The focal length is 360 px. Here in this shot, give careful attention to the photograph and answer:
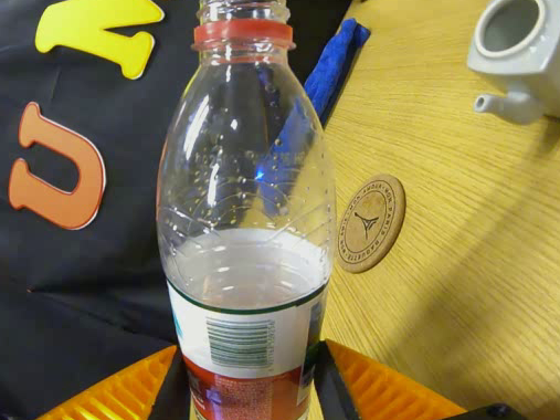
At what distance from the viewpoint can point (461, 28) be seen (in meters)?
0.256

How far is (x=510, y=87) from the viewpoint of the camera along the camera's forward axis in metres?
0.122

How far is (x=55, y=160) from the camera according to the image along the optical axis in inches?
25.92

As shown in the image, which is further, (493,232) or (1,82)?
(1,82)

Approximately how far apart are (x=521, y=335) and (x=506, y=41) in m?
0.152

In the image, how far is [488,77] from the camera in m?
0.128

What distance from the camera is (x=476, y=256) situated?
17.0cm

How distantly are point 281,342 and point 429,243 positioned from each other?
0.473 feet

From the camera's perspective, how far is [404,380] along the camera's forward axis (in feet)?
0.336

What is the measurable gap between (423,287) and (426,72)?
0.732ft

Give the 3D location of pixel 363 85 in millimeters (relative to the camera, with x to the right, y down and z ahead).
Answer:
(106, -173, 404)

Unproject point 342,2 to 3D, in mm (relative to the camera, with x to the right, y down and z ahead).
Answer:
(128, -448, 562)

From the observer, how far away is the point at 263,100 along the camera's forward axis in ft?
0.313

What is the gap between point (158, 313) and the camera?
0.826 meters

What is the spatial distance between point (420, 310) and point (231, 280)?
0.467ft

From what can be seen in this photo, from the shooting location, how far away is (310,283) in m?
0.104

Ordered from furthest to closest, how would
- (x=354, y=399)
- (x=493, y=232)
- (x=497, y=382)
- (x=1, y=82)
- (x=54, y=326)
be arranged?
1. (x=54, y=326)
2. (x=1, y=82)
3. (x=493, y=232)
4. (x=497, y=382)
5. (x=354, y=399)

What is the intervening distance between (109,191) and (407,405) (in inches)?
29.04

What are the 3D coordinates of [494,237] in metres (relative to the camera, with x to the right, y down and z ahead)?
(0.115, 0.017, 0.164)

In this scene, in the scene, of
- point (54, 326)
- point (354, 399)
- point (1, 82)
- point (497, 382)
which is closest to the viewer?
point (354, 399)

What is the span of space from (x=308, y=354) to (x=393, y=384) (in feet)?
0.109

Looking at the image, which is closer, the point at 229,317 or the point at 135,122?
the point at 229,317
